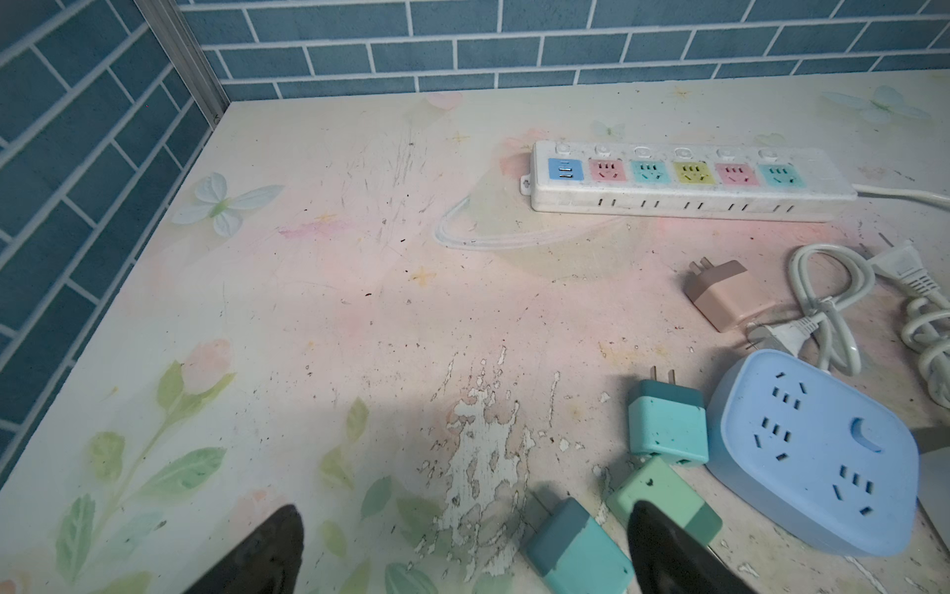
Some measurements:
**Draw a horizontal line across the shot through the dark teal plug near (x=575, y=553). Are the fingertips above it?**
yes

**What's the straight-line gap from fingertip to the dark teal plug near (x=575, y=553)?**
5 inches

